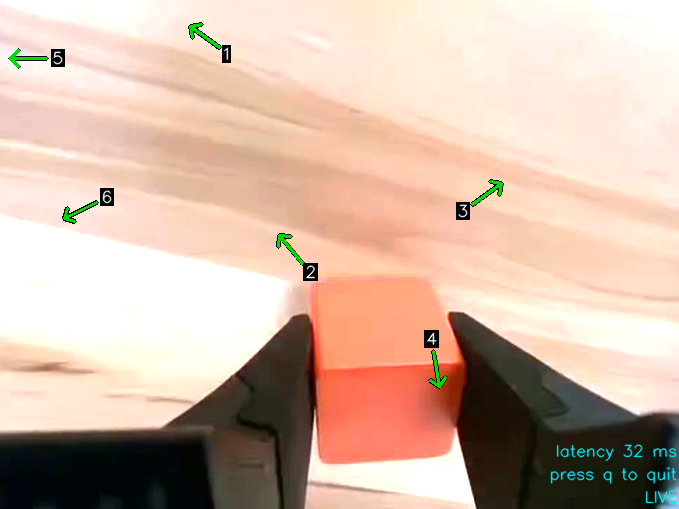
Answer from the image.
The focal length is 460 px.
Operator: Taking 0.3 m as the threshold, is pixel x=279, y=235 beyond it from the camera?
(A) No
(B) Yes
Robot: (A)
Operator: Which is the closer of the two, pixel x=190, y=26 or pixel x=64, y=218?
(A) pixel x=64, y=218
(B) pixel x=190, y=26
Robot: (B)
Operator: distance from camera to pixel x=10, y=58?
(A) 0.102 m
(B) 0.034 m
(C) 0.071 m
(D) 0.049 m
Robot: (A)
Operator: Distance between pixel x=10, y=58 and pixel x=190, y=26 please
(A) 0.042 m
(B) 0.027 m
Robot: (A)
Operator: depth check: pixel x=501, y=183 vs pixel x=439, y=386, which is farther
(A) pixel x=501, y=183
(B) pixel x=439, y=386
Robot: (A)
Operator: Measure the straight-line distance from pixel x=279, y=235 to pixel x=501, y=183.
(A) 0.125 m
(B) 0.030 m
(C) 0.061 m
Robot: (C)
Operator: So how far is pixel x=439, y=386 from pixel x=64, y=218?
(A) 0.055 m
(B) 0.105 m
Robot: (B)
